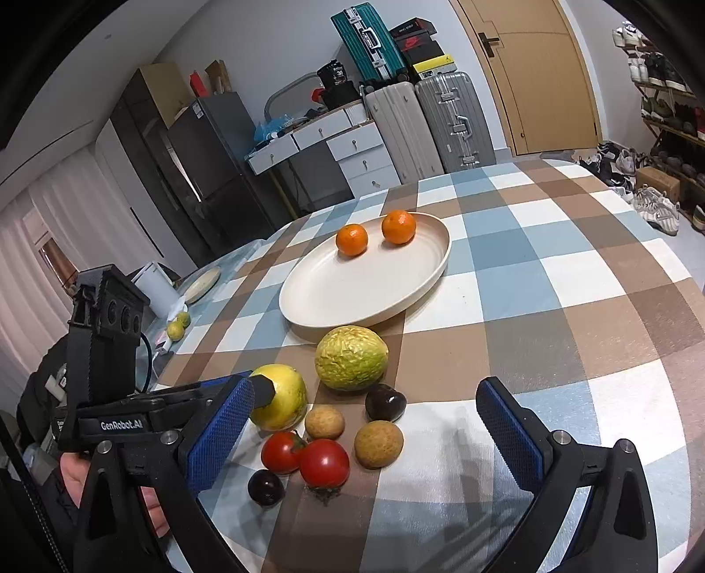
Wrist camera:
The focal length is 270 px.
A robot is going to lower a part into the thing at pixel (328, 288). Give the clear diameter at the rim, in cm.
19 cm
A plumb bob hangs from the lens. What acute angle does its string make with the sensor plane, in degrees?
31°
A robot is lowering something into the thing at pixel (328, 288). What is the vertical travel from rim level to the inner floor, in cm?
2 cm
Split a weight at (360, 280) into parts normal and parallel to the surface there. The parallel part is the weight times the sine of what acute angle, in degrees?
2°
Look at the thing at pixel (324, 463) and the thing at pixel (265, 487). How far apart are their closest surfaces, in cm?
2 cm
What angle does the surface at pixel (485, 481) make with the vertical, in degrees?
90°
